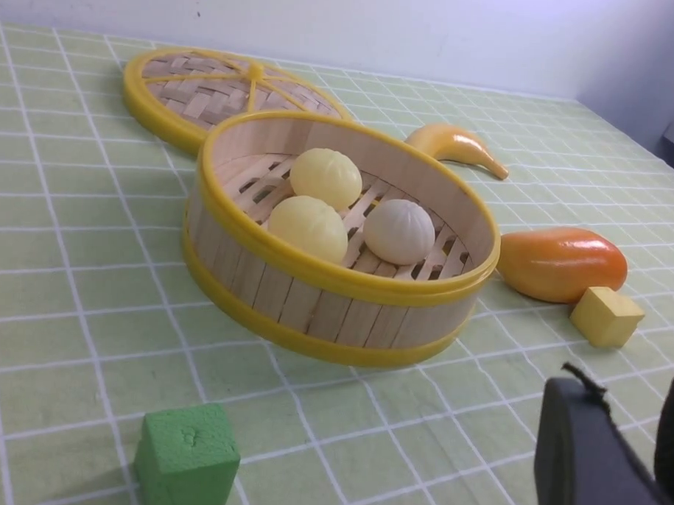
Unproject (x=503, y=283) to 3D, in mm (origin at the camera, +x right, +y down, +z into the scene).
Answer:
(138, 26, 546)

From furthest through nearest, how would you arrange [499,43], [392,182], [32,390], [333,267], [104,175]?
1. [499,43]
2. [392,182]
3. [104,175]
4. [333,267]
5. [32,390]

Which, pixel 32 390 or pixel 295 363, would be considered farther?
pixel 295 363

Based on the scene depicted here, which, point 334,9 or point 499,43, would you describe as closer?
point 334,9

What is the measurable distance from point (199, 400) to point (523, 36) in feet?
2.638

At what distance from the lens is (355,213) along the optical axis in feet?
1.653

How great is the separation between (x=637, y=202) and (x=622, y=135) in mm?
266

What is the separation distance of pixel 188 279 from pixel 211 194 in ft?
0.196

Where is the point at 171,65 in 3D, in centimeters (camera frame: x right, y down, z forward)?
(-15.0, -17.0, 61.9)

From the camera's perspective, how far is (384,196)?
0.545 metres

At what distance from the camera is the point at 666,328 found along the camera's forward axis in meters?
0.578

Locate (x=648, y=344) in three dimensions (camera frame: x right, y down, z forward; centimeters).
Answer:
(26.1, 7.7, 54.7)

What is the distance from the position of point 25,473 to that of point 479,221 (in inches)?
13.34

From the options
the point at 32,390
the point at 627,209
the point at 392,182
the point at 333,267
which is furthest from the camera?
the point at 627,209

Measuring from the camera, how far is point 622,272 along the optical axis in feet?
1.749

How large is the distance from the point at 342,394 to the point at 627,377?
0.812 ft

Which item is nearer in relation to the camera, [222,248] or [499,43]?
[222,248]

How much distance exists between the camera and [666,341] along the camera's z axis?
0.561 m

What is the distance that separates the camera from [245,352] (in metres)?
0.392

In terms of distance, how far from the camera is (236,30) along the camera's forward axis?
2.494 feet

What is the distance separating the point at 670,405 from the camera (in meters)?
0.105

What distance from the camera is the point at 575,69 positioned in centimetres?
106.4

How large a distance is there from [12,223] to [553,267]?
37.9cm
